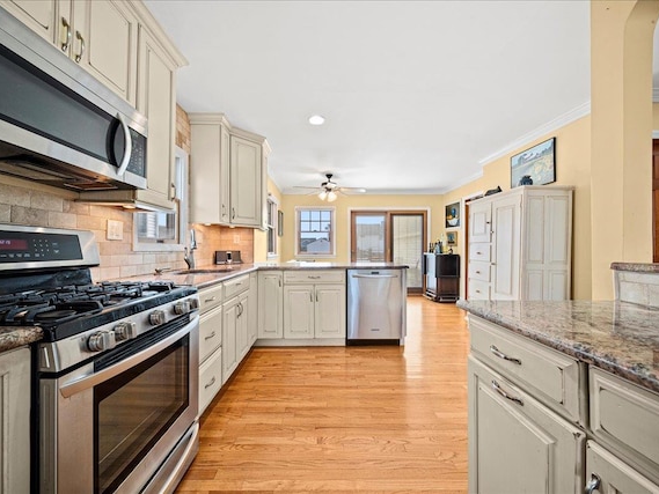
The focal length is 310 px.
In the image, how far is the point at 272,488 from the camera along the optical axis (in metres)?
1.44

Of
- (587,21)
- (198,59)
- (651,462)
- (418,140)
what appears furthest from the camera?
(418,140)

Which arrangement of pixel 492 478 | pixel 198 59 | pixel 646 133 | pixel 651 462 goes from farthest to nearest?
pixel 198 59, pixel 646 133, pixel 492 478, pixel 651 462

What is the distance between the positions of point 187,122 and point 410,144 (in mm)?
2690

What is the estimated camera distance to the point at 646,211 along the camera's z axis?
1428 mm

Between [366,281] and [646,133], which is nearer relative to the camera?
[646,133]

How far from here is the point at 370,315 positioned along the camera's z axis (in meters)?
3.52

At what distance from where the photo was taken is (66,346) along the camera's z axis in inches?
31.5

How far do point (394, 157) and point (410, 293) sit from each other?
3730 millimetres

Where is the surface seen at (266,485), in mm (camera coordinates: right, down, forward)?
(-294, 1117, 1457)

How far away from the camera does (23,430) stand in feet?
2.43

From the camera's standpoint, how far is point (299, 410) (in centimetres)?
212

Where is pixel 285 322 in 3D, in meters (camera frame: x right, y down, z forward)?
(-0.49, 0.83, 3.43)

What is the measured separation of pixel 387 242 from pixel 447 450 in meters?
6.00

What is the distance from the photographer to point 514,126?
11.7 feet

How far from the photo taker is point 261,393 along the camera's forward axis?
7.72 feet

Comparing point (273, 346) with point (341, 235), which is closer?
point (273, 346)

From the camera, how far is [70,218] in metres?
1.53

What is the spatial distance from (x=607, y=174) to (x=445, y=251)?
18.3 feet

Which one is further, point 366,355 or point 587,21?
point 366,355

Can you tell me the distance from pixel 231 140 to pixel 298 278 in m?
1.68

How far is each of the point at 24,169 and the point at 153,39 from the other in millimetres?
1123

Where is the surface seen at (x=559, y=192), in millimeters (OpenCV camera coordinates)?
(2349, -555, 3254)
